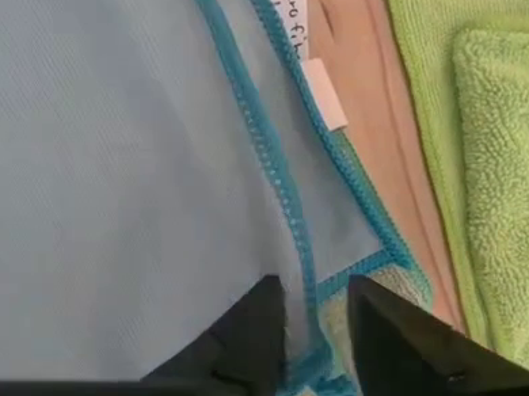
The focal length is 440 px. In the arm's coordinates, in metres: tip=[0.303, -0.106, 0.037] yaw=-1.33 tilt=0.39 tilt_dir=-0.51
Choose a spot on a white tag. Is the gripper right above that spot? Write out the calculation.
White tag: pixel (304, 37)
Where the gripper would land: (266, 260)
Gap right in the picture ≈ 0.014 m
Gap up in the picture ≈ 0.076 m
Picture right, in the arm's axes = (cos(yaw), sin(yaw)) = (cos(-1.33), sin(-1.33)) = (0.238, -0.971)
Picture up, in the arm's axes = (-sin(yaw), cos(yaw)) = (0.971, 0.238)
Move = gap right · picture right + gap up · picture up = 0.014 · (0.238, -0.971) + 0.076 · (0.971, 0.238) = (0.077, 0.004) m
Target = tip + move = (0.303, -0.106) + (0.077, 0.004) = (0.380, -0.102) m
Distance to move = √(0.077² + 0.004²) = 0.077 m
Lined up (within 0.02 m)? 0.077 ≥ 0.02, so no
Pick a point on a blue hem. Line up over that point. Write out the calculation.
Blue hem: pixel (295, 225)
Where the gripper would land: (266, 260)
Gap right in the picture ≈ 0.009 m
Gap up in the picture ≈ 0.012 m
Picture right, in the arm's axes = (cos(yaw), sin(yaw)) = (cos(-1.33), sin(-1.33)) = (0.238, -0.971)
Picture up, in the arm's axes = (-sin(yaw), cos(yaw)) = (0.971, 0.238)
Move = gap right · picture right + gap up · picture up = 0.009 · (0.238, -0.971) + 0.012 · (0.971, 0.238) = (0.014, -0.006) m
Target = tip + move = (0.303, -0.106) + (0.014, -0.006) = (0.317, -0.112) m
Distance to move = √(0.014² + (-0.006)²) = 0.015 m
Lined up before moving (within 0.02 m)? 0.015 < 0.02, so yes
